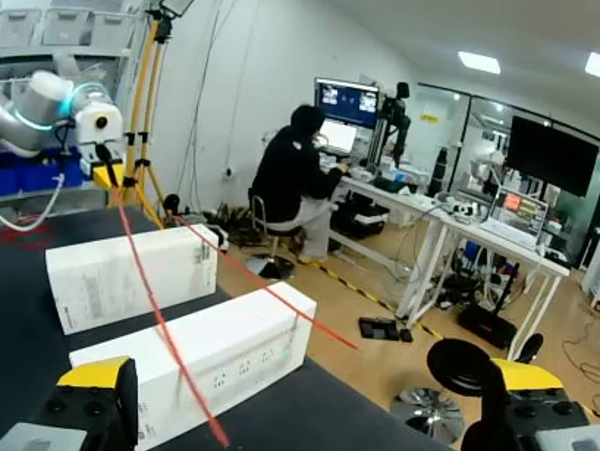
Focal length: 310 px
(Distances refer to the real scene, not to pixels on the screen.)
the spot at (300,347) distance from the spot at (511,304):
2.9 metres
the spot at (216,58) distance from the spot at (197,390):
2.8 metres
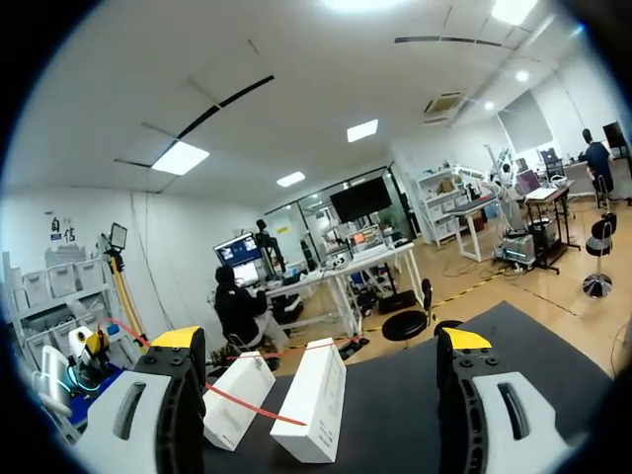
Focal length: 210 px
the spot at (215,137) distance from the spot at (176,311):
2.3 metres
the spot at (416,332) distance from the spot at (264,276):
2.6 metres
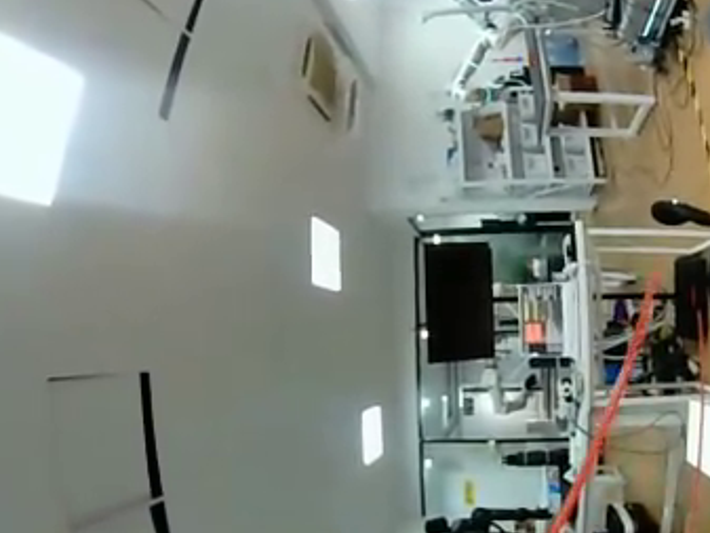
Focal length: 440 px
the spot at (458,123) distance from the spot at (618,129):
2.0 metres
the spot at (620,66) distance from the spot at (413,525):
5.9 metres
